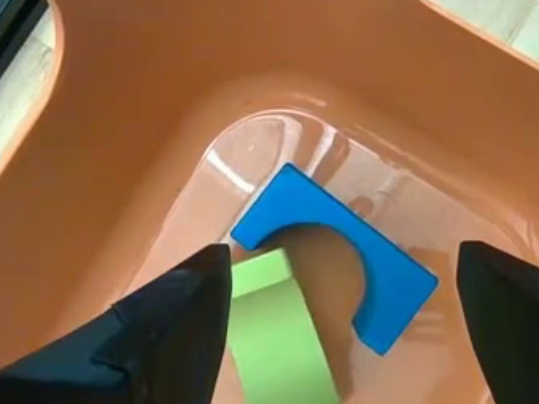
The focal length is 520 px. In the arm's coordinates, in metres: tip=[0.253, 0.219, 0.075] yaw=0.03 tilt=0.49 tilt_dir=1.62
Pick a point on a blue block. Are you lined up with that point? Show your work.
Blue block: at (296, 202)
Spot straight below the gripper: (328, 268)
Gap right in the image ≈ -0.011 m
Gap up in the image ≈ 0.020 m
Image right, in the arm's axes = (cos(yaw), sin(yaw)) = (cos(0.03), sin(0.03)) = (1.000, 0.030)
Image up, in the arm's axes = (-sin(yaw), cos(yaw)) = (-0.030, 1.000)
Move = gap right × image right + gap up × image up = -0.011 × (1.000, 0.030) + 0.020 × (-0.030, 1.000) = (-0.012, 0.020) m
Goal = tip + move = (0.253, 0.219) + (-0.012, 0.020) = (0.241, 0.239) m
Length of the move = √((-0.012)² + 0.020²) = 0.023 m
Lined up (within 0.02 m)? 0.023 ≥ 0.02, so no
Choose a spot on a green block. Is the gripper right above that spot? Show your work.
Green block: at (291, 400)
Spot straight below the gripper: (328, 268)
Gap right in the image ≈ -0.012 m
Gap up in the image ≈ -0.040 m
Image right, in the arm's axes = (cos(yaw), sin(yaw)) = (cos(0.03), sin(0.03)) = (1.000, 0.030)
Image up, in the arm's axes = (-sin(yaw), cos(yaw)) = (-0.030, 1.000)
Move = gap right × image right + gap up × image up = -0.012 × (1.000, 0.030) + (-0.040) × (-0.030, 1.000) = (-0.011, -0.040) m
Goal = tip + move = (0.253, 0.219) + (-0.011, -0.040) = (0.242, 0.179) m
Length of the move = √((-0.011)² + (-0.040)²) = 0.041 m
Lined up (within 0.02 m)? 0.041 ≥ 0.02, so no
